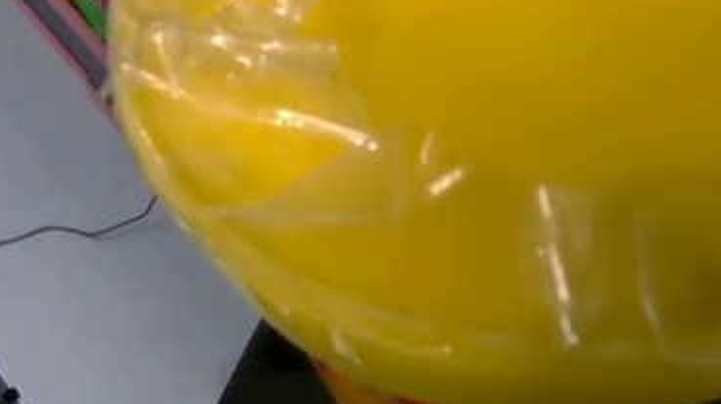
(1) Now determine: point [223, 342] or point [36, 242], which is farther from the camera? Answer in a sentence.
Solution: Depth comparison of point [223, 342] and point [36, 242]: the farther is point [36, 242].
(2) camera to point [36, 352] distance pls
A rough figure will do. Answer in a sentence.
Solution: Point [36, 352] appears at a camera distance of 1.4 m.
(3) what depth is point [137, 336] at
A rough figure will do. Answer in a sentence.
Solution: By my estimate, point [137, 336] is 1.3 m from the camera.
